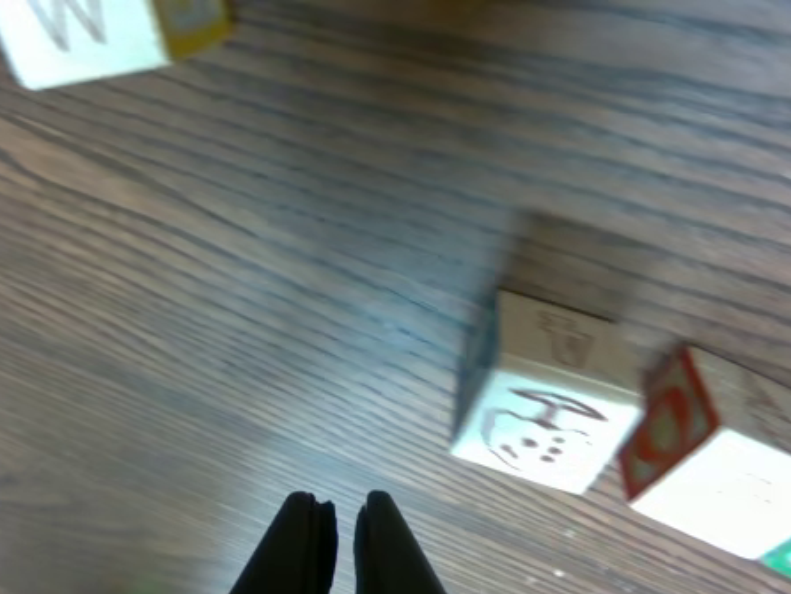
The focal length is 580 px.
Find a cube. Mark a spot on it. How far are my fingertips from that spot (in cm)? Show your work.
Where the fingertips would meet: at (320, 525), depth ≈ 9.5 cm
Cube: at (550, 380), depth ≈ 11.6 cm
Forward = object depth − fingertip depth = 11.6 − 9.5 = 2.1 cm
Right of the fingertips ≈ 4.6 cm
Down from the fingertips ≈ -2.2 cm
Straight-line distance = √(forward² + right² + down²) = √(2.1² + 4.6² + (-2.2)²) = 5.5 cm
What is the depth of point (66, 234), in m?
0.16
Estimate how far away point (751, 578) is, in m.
0.18
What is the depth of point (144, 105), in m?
0.13
